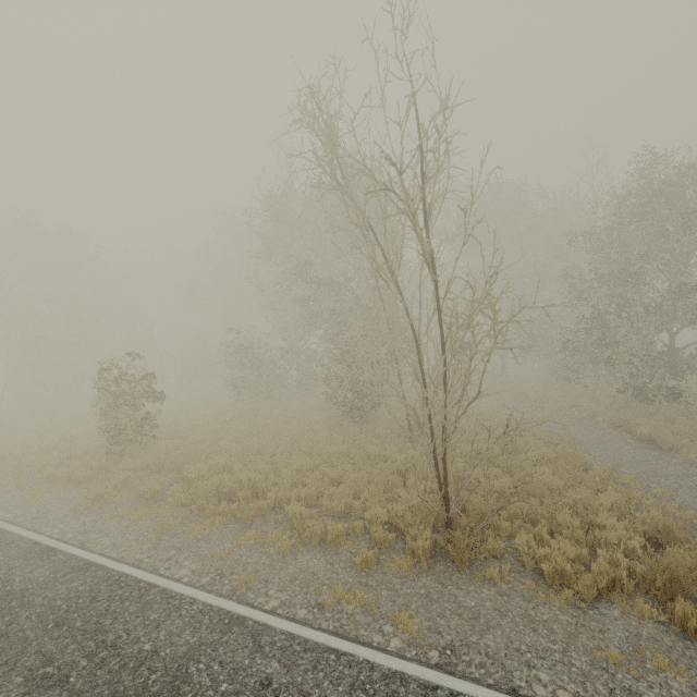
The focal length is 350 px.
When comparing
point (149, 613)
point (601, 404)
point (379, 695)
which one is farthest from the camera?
point (601, 404)

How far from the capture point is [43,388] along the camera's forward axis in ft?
83.1

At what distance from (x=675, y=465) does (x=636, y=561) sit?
7365mm

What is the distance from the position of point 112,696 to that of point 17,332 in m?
29.6

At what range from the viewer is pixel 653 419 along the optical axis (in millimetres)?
14930

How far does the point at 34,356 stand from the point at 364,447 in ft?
87.4

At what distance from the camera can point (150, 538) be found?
24.3ft

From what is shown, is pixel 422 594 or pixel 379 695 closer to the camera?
pixel 379 695

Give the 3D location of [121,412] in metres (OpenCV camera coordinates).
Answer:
(-8.13, 2.28, 12.48)

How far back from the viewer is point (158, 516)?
8.45 metres

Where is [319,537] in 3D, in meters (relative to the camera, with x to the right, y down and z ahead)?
(-0.61, 3.97, 7.33)

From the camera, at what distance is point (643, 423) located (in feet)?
48.4

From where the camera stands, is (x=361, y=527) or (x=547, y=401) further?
(x=547, y=401)

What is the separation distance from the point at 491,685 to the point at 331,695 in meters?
1.88

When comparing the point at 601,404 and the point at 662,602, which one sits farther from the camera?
the point at 601,404

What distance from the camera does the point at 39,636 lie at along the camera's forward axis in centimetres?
481

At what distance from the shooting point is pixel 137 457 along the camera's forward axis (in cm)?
1130

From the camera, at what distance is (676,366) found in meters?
16.8

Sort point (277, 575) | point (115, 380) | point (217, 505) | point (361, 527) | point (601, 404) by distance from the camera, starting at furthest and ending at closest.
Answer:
point (601, 404) → point (115, 380) → point (217, 505) → point (361, 527) → point (277, 575)

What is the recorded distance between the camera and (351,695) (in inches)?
154

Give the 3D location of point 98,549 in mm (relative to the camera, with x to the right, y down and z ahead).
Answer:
(-5116, 4113, 7133)

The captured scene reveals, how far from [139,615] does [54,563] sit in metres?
2.73
